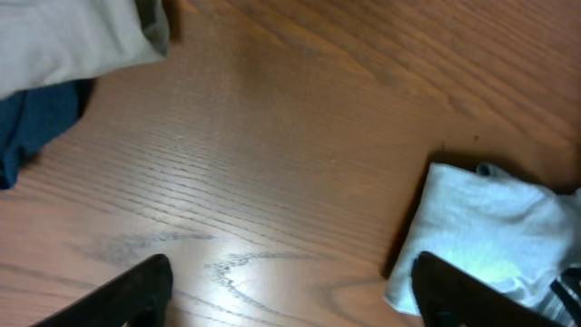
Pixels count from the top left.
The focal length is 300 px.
Input: How should I move — left/right, up/down — so the gripper aims at the garment at (41, 110)?
Output: Left by 17.2 centimetres, then up by 1.7 centimetres
Input: To get my fingers lined up with the fabric at (71, 40), which way and how far do I move sideways?
Output: Left by 12.4 centimetres
Input: Would the jaws have to travel up or down in the wrist-cam image to be aimed directly at the fabric at (71, 40)?
Output: Up
Input: what's the forward distance to the fabric at (71, 40) from the fingertips along the tool axis
Output: 10.7 centimetres
